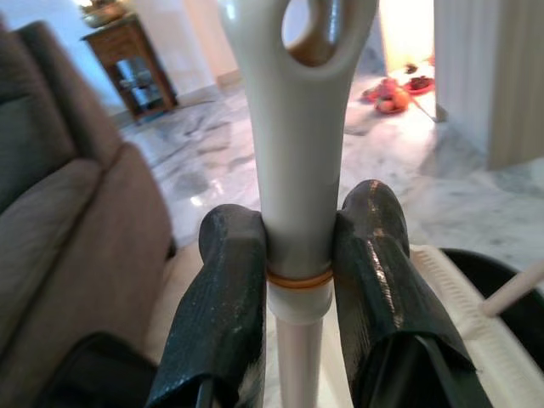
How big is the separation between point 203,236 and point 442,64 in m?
1.417

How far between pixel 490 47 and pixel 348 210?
110.2cm

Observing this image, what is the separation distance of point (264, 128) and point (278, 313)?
6.5 cm

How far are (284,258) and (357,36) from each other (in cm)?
5.6

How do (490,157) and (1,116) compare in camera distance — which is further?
(490,157)

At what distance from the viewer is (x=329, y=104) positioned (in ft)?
0.226

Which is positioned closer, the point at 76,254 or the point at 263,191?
the point at 263,191

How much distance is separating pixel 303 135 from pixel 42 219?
89.5cm

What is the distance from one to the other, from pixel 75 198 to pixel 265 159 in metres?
0.885

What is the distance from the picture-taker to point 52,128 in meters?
0.861

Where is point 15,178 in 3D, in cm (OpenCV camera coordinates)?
(-63.1, -6.0, 83.8)

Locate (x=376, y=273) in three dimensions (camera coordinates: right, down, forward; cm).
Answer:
(1.9, 1.3, 6.5)

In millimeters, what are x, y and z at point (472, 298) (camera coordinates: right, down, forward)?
(249, 120, 436)

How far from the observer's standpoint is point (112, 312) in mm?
842

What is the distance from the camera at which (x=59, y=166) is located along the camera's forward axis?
86.9 cm

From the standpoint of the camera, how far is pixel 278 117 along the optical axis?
6.9 cm

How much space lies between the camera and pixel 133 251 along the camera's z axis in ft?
3.149

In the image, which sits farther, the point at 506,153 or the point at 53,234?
the point at 506,153

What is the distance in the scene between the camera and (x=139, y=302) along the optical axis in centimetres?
95.4

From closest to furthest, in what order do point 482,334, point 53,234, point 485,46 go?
1. point 482,334
2. point 53,234
3. point 485,46

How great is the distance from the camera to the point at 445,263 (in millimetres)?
470

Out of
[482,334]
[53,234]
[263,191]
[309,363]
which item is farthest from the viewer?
[53,234]

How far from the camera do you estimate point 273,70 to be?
63 millimetres
